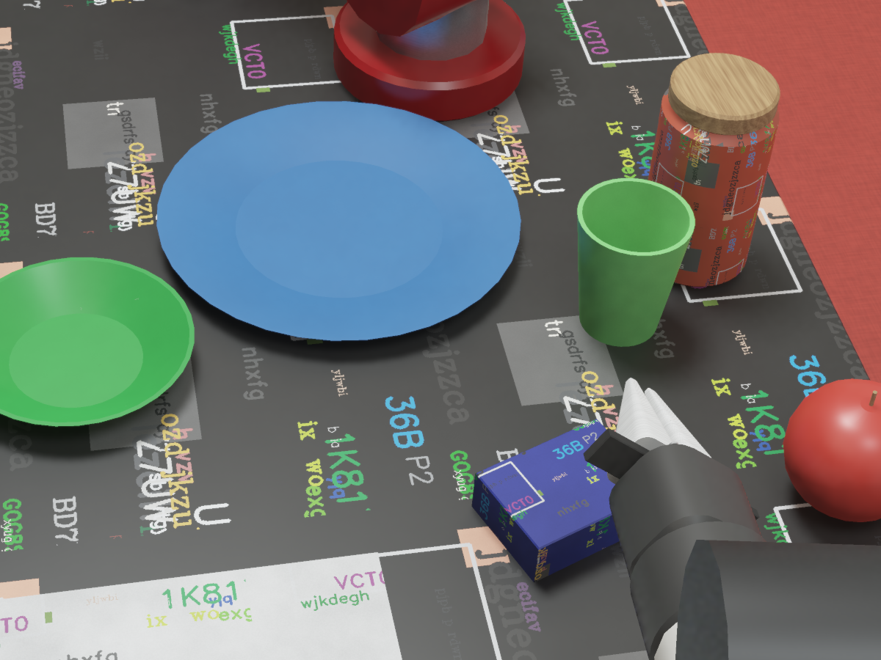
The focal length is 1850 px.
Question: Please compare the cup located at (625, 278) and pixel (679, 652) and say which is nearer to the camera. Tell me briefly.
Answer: Going with pixel (679, 652).

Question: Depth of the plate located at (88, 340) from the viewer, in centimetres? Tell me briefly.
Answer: 113.7 cm or so.

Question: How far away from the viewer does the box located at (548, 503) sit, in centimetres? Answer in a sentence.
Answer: The camera is 103.0 cm from the box located at (548, 503).

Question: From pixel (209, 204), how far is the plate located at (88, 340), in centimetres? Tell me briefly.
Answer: Around 14.0 cm, point to point.

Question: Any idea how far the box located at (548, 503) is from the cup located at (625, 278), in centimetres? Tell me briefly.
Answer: ~16.1 cm

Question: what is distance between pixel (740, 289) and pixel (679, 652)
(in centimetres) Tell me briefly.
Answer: Around 69.3 cm.

